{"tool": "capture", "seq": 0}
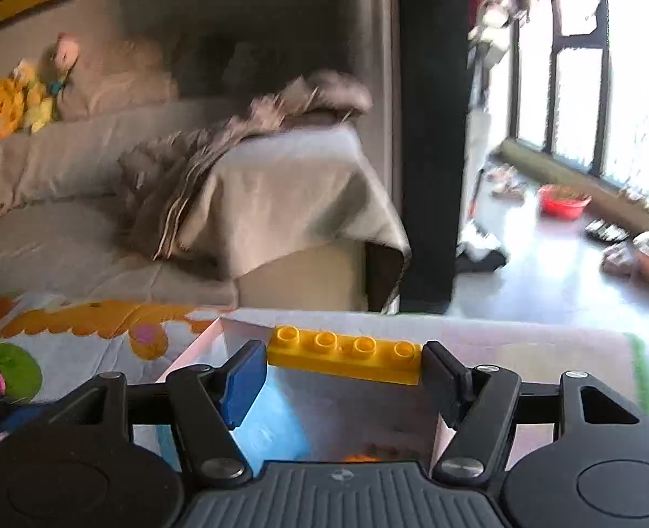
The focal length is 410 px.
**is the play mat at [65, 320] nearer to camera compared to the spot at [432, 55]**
yes

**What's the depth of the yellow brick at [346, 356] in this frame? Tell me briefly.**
About 13.3 centimeters.

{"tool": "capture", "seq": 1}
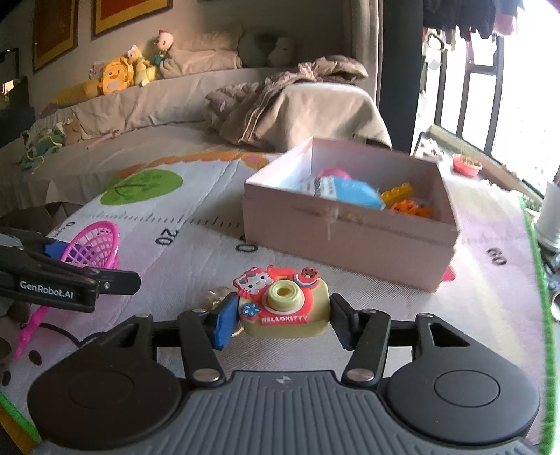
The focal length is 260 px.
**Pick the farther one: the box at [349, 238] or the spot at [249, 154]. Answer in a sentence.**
I'd go with the spot at [249, 154].

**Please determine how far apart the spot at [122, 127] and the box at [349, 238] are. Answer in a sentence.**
That's roughly 159.7 centimeters.

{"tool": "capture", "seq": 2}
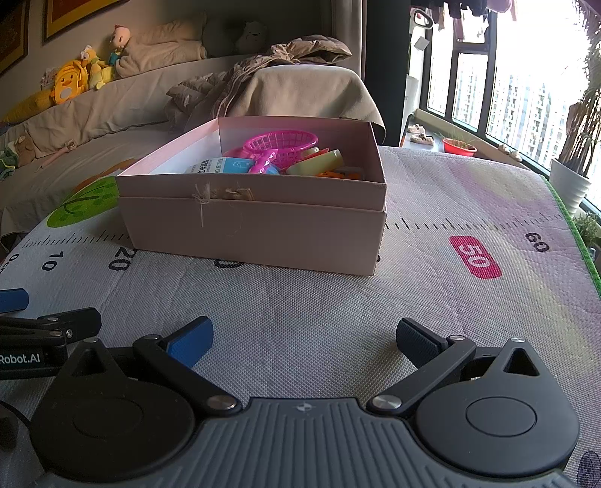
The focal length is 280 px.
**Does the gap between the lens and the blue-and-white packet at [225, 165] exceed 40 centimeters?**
no

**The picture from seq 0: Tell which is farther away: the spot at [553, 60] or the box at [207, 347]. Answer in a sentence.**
That's the spot at [553, 60].

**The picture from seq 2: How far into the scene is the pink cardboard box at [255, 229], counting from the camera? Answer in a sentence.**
The depth is 17.8 centimeters.

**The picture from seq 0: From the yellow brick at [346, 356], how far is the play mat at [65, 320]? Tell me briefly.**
Estimated: 45.1 centimeters.

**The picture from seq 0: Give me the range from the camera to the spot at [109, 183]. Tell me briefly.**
117.2 centimeters, roughly.

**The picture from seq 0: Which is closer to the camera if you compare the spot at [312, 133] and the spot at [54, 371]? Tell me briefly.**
The spot at [54, 371].

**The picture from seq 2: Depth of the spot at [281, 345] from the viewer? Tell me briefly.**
Approximately 14.5 centimeters.

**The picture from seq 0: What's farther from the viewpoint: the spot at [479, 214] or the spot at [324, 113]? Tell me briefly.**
the spot at [479, 214]

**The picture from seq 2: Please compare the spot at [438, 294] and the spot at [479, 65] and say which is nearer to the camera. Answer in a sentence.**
It's the spot at [438, 294].

